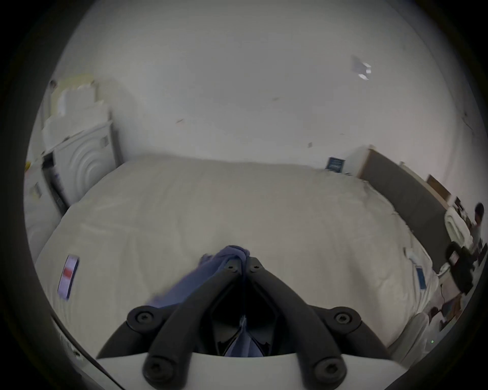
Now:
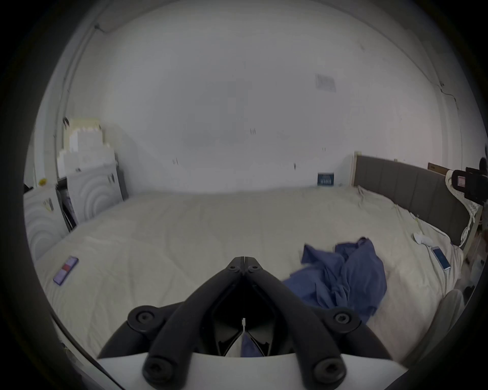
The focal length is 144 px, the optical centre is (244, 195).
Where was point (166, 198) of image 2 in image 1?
[168, 164]
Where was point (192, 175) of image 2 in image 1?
[198, 139]
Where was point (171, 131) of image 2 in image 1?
[177, 88]
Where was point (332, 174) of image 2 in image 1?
[342, 161]
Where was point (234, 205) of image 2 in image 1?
[246, 182]
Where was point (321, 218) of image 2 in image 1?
[332, 214]
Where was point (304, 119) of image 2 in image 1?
[329, 100]
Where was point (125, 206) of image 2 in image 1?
[121, 175]
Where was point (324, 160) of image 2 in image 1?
[338, 146]
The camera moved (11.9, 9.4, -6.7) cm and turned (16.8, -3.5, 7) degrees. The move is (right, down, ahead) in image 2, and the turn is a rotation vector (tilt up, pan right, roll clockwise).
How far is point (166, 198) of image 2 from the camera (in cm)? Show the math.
Match in image 1: (168, 164)
Lens distortion: too large to triangulate
Estimated depth ≈ 96.3 cm
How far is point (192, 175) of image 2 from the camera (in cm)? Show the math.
Match in image 1: (198, 139)
Lens distortion: too large to triangulate
Estimated depth ≈ 112.9 cm
